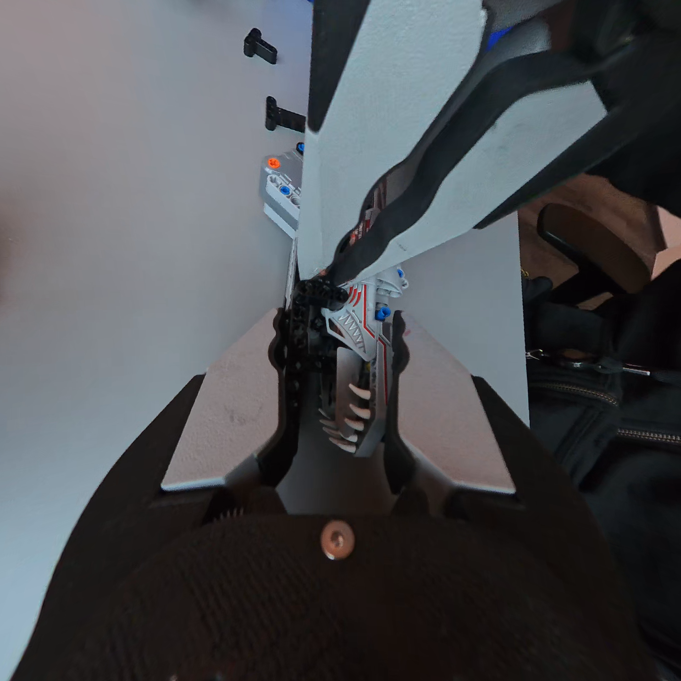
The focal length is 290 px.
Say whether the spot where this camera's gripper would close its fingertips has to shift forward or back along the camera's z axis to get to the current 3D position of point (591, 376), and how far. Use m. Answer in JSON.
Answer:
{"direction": "forward", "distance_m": 0.094}

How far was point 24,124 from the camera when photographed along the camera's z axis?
15.1cm

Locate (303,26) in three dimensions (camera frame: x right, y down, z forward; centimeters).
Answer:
(-3.4, -28.3, 25.8)

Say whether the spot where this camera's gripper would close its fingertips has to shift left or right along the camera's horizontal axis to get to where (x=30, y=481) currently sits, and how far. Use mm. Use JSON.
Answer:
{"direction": "left", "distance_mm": 125}

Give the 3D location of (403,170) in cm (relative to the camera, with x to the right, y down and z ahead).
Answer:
(2.5, -6.9, 11.6)

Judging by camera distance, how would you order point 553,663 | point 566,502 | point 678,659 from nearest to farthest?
point 553,663 < point 566,502 < point 678,659

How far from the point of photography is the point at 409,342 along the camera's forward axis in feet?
0.351

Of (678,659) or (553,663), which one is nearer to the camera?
(553,663)

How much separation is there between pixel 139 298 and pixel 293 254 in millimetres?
83

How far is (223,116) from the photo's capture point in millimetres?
199

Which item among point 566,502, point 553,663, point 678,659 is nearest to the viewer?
point 553,663

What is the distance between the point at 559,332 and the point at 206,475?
0.361 metres

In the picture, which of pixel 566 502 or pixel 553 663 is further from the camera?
pixel 566 502

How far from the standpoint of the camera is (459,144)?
79 mm

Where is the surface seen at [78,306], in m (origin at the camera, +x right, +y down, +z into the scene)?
(-0.127, -0.016, 0.138)

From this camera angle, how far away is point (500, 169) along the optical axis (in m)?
0.083

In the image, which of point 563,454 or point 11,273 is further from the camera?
point 563,454

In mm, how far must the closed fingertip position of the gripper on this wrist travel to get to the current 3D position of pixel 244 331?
57

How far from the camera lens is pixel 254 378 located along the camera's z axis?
0.090 m

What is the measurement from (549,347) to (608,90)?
292mm

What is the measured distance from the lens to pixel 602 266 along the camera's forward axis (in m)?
0.417

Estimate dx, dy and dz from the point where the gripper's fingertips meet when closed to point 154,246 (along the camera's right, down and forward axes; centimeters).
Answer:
(-10.3, -3.7, 0.6)

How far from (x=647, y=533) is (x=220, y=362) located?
32.4 cm

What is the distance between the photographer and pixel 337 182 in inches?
3.28

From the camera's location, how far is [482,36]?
0.058 metres

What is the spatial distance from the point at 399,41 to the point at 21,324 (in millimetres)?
178

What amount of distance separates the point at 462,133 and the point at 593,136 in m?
0.034
